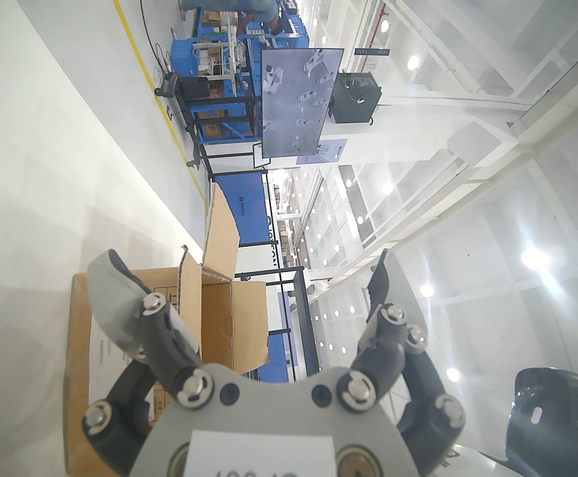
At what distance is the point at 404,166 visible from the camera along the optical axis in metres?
4.307

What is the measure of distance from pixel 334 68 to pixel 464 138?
2.871m

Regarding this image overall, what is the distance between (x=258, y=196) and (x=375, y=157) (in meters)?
2.151

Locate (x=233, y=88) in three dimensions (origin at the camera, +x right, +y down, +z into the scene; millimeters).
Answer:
(-531, -1916, 2626)

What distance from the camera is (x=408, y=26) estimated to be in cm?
320.9

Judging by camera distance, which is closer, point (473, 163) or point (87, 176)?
point (87, 176)

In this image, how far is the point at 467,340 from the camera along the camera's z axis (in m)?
4.051

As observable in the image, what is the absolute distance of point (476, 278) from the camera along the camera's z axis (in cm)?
406.2

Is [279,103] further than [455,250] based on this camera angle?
No

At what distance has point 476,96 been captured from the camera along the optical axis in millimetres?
3145

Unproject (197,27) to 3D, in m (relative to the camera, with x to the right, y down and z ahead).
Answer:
(-1.240, -3.366, 3.160)

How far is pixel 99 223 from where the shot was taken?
0.298 m

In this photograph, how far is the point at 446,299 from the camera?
418.7cm

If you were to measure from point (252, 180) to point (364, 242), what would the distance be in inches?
134.13

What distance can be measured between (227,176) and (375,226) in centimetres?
369.7

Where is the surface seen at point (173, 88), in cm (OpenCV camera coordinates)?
(-99.0, -147.4, 200.1)

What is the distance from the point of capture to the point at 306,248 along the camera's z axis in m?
6.392

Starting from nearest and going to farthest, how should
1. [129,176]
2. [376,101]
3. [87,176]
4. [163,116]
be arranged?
[87,176]
[129,176]
[163,116]
[376,101]

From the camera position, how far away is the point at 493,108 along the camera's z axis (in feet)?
10.743

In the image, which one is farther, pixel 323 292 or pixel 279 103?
pixel 323 292

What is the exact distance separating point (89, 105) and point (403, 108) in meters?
3.917

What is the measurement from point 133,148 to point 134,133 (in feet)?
0.395

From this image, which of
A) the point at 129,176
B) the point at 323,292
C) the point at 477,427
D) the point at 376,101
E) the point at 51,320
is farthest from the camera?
the point at 323,292
